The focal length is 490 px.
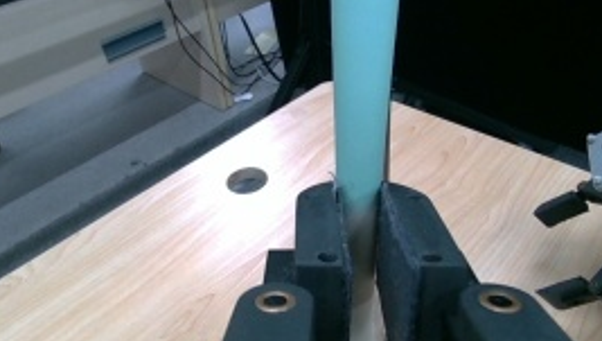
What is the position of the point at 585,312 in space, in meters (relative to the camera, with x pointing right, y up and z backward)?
(0.243, -0.122, -0.406)

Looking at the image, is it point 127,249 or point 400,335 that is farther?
point 127,249

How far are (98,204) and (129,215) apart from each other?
1024mm

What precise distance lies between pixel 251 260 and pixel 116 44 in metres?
1.217

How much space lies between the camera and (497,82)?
1.052 metres

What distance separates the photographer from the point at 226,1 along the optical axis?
5.610 ft

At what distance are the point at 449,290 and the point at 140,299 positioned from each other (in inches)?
17.06

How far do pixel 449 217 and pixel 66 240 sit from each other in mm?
414

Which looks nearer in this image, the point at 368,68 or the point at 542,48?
the point at 368,68

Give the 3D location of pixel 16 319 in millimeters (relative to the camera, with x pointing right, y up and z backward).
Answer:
(-265, -139, -449)

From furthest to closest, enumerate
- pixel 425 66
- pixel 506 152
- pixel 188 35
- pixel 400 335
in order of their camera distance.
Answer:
pixel 188 35 > pixel 425 66 > pixel 506 152 > pixel 400 335

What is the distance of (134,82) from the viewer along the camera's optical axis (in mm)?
2127

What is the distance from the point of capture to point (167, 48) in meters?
1.929

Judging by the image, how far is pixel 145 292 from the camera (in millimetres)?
464

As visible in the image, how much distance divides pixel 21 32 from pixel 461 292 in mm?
1471

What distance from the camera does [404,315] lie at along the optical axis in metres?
0.079

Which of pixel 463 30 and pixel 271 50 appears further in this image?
pixel 271 50

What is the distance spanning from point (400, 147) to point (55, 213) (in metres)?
1.220

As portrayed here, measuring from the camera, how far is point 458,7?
1.032 metres

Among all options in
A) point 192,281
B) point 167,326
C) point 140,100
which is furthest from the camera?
point 140,100

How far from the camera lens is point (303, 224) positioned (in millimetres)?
88

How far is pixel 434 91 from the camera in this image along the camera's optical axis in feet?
3.918

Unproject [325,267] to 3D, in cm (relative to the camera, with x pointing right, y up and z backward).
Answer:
(0.4, -1.5, -7.5)
